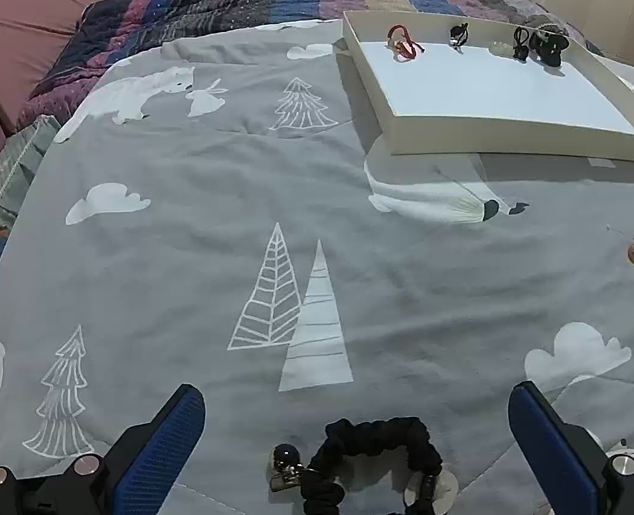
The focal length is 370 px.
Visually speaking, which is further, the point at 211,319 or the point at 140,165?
the point at 140,165

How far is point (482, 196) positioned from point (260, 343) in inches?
6.66

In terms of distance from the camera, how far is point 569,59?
0.375 metres

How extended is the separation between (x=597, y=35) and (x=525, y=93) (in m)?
2.814

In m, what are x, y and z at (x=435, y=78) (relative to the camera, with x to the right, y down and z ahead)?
(0.111, -0.178, 0.323)

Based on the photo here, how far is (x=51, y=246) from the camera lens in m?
0.226

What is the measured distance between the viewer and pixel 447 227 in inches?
8.50

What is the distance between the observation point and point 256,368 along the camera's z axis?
0.568ft

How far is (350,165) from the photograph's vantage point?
0.250m

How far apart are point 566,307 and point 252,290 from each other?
180mm

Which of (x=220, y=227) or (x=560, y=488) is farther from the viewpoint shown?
(x=220, y=227)

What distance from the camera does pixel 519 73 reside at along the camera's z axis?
1.117 feet

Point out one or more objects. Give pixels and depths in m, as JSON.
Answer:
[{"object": "black scrunchie", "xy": [376, 497], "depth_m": 0.135}, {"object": "cream tray", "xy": [530, 131], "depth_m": 0.235}]

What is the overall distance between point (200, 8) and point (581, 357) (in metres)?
1.586

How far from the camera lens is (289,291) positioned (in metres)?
0.196

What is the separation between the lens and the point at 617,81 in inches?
12.03

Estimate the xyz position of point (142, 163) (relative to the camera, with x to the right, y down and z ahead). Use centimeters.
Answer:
(-13.9, -7.5, 26.6)

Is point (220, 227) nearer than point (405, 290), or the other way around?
point (405, 290)
